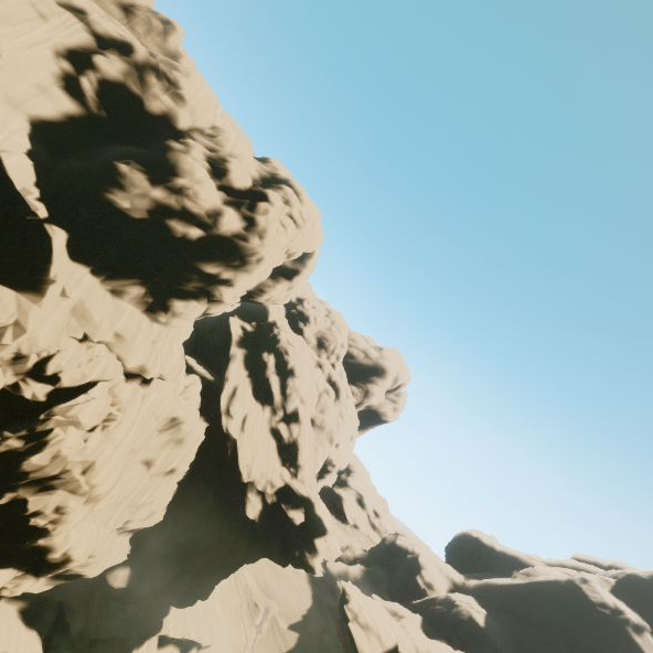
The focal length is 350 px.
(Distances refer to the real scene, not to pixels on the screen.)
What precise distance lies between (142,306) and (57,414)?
862 cm

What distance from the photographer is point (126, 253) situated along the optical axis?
2285 cm

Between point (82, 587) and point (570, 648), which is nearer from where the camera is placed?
point (82, 587)

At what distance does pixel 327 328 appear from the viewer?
59907 millimetres

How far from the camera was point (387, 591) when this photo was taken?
6949cm

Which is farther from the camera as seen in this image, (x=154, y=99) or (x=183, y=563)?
(x=183, y=563)

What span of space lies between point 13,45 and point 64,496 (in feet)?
88.7

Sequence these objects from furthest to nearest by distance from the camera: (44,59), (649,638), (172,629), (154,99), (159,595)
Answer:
(649,638), (172,629), (159,595), (154,99), (44,59)

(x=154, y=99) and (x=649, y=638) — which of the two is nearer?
(x=154, y=99)

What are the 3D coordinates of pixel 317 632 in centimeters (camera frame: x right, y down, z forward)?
(-162, 5043, 5667)

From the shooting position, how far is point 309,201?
31.4 metres

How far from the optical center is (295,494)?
127 feet

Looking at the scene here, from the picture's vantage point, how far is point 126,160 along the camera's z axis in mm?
22223

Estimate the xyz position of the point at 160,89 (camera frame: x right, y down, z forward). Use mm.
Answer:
(-12619, -17896, 26974)

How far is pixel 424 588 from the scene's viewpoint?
6512 cm

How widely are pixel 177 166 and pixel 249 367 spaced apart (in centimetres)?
2629

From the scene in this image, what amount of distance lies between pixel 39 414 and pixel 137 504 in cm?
1404

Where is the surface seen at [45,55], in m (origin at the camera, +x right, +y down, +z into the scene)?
(-18.13, -17.43, 22.84)

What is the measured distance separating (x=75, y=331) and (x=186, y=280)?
779 cm

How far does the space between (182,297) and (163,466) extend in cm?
1420

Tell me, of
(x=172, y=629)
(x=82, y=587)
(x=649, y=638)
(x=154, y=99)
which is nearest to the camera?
(x=154, y=99)

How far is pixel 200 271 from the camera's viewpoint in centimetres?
2542

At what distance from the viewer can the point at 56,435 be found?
58.0 ft
